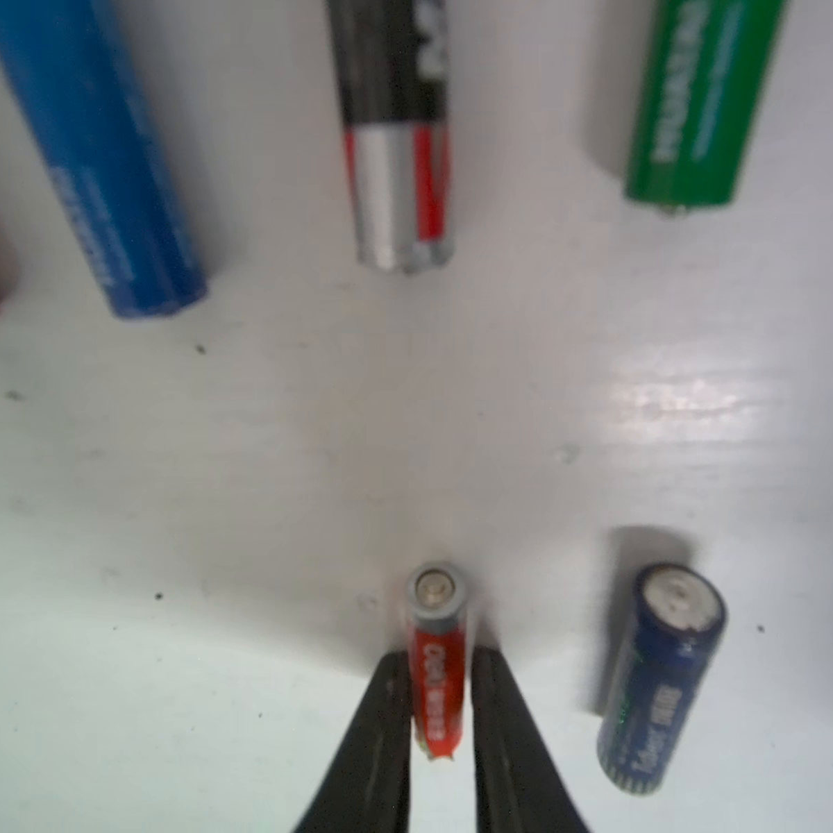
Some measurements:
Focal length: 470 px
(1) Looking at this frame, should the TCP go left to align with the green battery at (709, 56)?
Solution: nope
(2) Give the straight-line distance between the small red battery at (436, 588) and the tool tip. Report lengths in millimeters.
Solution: 28
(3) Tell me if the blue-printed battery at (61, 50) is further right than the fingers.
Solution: nope
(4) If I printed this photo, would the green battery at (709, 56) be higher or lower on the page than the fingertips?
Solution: higher
